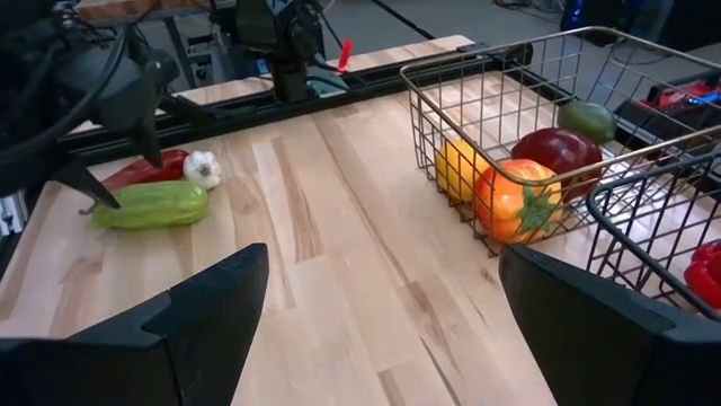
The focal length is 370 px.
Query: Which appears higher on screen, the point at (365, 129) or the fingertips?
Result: The point at (365, 129)
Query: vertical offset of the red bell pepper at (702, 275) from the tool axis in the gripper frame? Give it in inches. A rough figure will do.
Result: 4in down
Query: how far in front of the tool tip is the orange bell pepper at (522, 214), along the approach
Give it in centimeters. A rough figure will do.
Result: 20cm
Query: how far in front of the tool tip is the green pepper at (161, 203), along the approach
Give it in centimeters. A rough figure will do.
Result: 26cm
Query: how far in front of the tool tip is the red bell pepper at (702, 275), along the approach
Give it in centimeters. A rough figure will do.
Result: 14cm
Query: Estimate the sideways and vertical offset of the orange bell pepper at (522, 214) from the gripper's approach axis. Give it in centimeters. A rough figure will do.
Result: 13cm right, 7cm down
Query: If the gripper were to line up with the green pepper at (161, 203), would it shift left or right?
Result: Left
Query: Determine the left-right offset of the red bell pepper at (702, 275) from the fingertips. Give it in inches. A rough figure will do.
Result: 10in right
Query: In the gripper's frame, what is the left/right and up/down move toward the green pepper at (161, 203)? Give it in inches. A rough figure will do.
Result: 9in left, 3in down
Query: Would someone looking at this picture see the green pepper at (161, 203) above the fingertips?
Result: Yes
